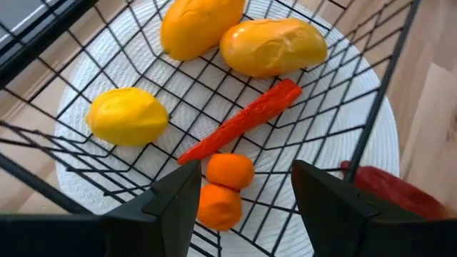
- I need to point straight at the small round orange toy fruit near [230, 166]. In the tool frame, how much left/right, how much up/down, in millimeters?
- 10 mm left; 40 mm down
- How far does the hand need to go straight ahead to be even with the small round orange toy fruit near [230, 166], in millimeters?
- 77 mm
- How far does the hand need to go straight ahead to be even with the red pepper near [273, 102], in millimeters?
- 129 mm
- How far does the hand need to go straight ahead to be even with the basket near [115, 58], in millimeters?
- 161 mm
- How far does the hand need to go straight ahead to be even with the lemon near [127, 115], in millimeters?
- 91 mm
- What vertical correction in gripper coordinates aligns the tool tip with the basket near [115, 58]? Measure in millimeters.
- 44 mm up
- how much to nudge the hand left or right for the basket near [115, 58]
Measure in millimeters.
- 134 mm left
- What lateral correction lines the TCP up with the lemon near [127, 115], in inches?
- 3.8 in left
